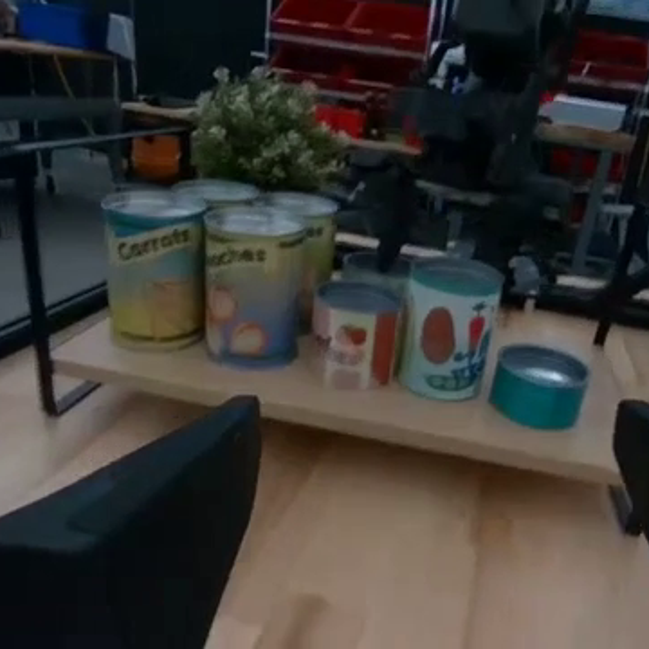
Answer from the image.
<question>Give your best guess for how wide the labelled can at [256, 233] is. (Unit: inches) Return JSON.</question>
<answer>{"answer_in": 2.4}</answer>
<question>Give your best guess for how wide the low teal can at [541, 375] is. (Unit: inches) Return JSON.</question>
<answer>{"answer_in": 2.3}</answer>
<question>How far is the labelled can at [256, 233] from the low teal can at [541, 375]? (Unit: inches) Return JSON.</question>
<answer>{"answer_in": 8.1}</answer>
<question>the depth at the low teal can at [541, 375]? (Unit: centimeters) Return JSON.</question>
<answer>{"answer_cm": 38.7}</answer>
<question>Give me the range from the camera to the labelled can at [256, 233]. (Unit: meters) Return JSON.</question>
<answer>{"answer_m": 0.371}</answer>
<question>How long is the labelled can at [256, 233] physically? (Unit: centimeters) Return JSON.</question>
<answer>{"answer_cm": 11.0}</answer>
